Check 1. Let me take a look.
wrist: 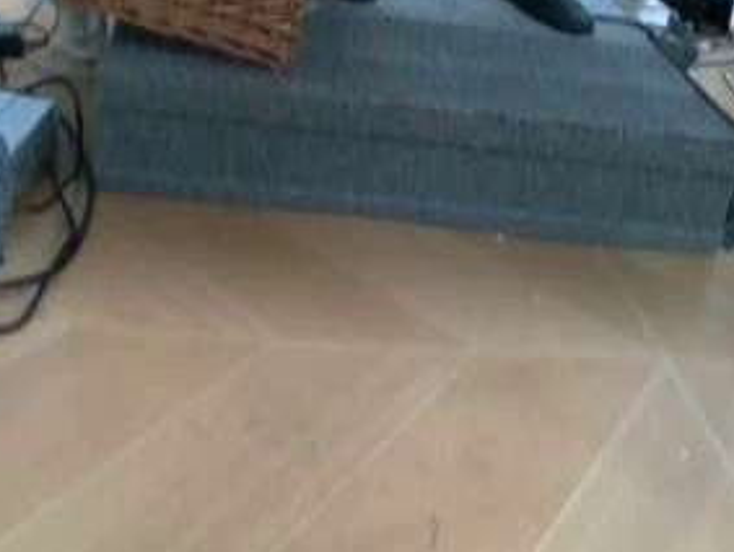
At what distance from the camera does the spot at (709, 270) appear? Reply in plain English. Relative to the camera, the spot at (709, 270) sits at a depth of 103.0 cm.
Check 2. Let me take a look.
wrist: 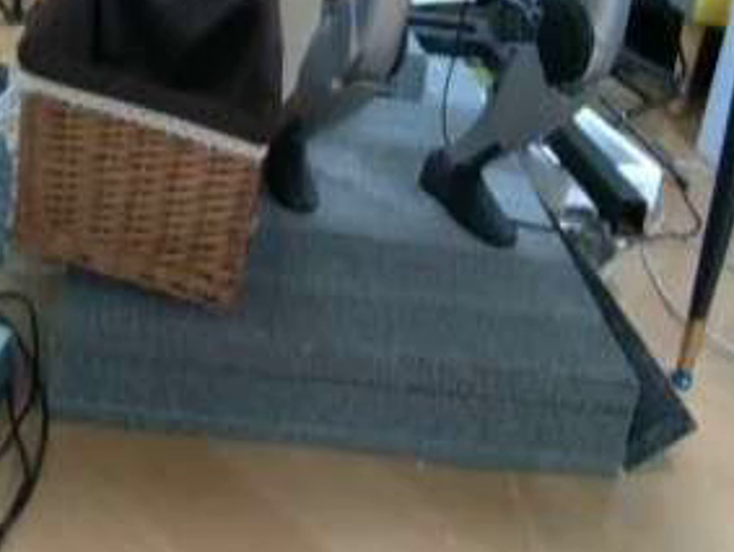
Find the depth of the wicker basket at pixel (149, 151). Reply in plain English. From the viewpoint of this photo, the wicker basket at pixel (149, 151) is 98.3 cm away.
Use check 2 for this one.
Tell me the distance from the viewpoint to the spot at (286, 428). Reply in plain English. From where the picture was taken, the spot at (286, 428) is about 108.9 cm away.
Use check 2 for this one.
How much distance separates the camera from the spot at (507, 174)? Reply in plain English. The image puts the spot at (507, 174) at a depth of 153.8 cm.
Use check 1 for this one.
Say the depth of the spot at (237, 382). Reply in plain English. The spot at (237, 382) is at a depth of 75.8 cm.
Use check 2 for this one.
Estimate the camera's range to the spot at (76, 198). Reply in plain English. From the lens, the spot at (76, 198) is about 100.3 cm away.
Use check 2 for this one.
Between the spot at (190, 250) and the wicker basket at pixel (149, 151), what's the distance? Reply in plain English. Measured in 3D, the distance from the spot at (190, 250) to the wicker basket at pixel (149, 151) is 11.3 cm.
